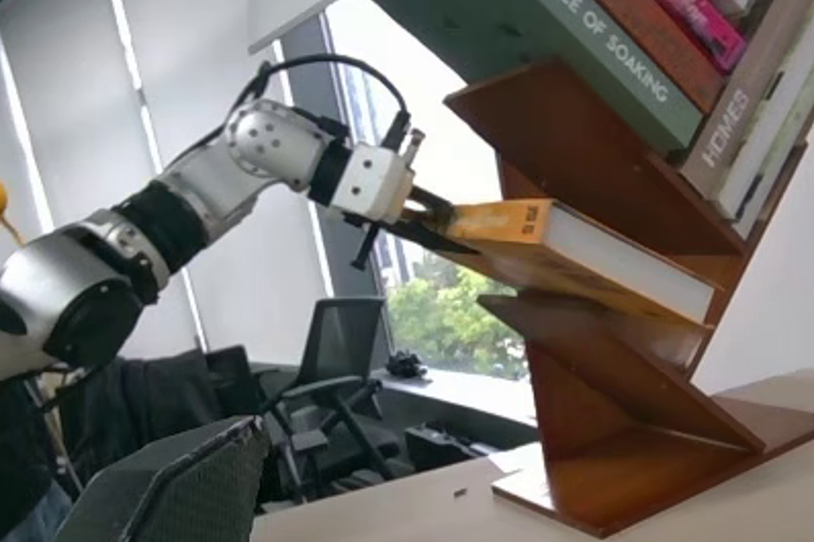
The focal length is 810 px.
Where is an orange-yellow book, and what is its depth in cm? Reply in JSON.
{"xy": [536, 244], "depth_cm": 48.5}
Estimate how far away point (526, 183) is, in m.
0.69
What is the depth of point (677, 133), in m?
0.56
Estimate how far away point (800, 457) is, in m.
0.65
